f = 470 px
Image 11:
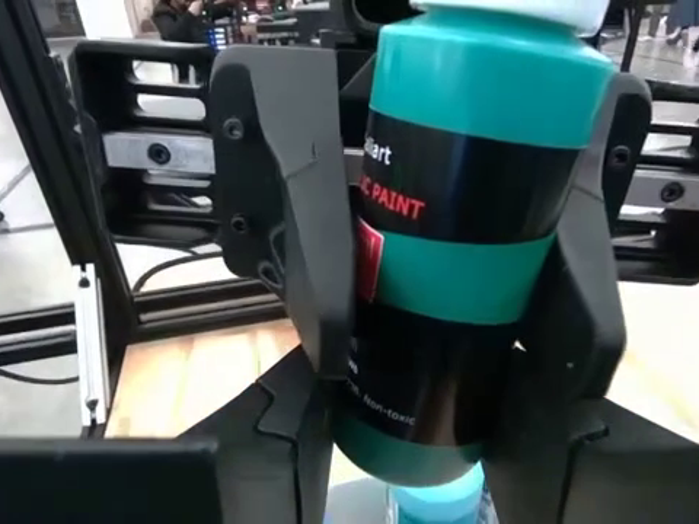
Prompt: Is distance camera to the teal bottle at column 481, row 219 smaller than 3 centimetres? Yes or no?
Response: No.

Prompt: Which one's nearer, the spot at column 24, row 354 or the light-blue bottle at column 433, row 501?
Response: light-blue bottle at column 433, row 501

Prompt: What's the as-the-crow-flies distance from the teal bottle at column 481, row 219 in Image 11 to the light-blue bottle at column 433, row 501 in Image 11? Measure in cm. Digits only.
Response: 19.1

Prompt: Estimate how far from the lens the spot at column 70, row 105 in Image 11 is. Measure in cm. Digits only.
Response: 41.9

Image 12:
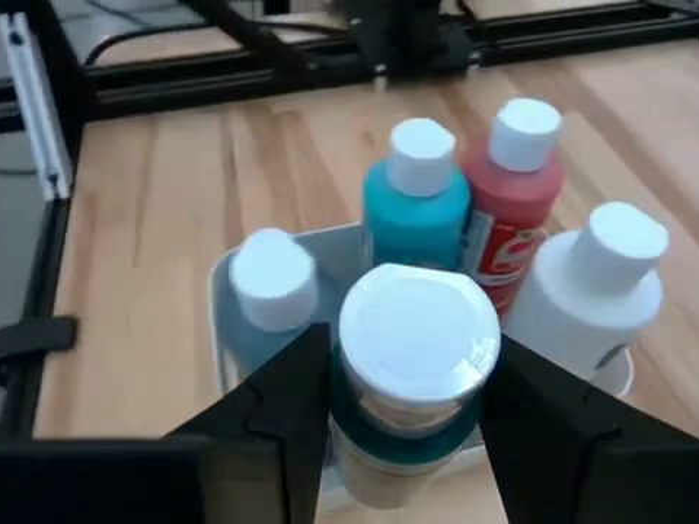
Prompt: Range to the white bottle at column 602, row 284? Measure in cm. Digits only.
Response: 15.5

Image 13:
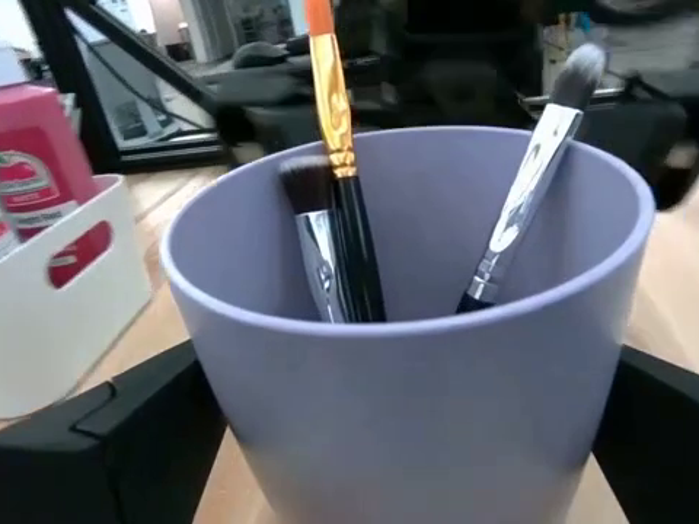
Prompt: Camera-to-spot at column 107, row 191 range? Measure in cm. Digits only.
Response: 27.3

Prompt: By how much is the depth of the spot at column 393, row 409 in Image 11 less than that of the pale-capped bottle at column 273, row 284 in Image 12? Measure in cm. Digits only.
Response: 7.0

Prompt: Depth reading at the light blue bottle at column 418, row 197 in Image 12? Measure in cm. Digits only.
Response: 20.8

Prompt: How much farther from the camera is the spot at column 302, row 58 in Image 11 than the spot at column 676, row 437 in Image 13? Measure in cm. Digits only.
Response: 2.9

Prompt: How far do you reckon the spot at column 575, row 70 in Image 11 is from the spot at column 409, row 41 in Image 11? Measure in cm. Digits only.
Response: 2.2

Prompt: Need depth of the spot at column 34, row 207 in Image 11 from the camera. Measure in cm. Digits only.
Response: 290.3

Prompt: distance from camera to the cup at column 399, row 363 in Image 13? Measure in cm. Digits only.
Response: 5.4

